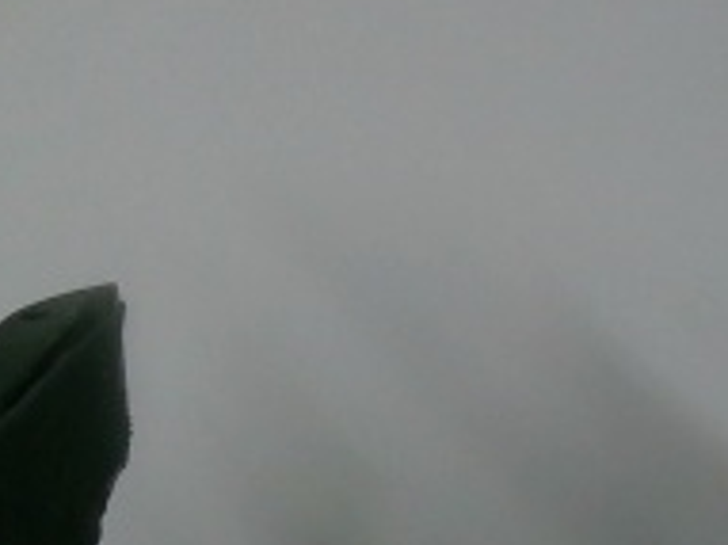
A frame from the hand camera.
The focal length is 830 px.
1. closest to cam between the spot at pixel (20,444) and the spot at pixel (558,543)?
The spot at pixel (20,444)
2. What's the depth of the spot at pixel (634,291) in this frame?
Approximately 7.9 inches
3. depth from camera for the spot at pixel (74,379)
Approximately 3.1 inches
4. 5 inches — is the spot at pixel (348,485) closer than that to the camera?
Nope
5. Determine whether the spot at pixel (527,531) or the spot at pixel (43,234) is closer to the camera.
The spot at pixel (527,531)
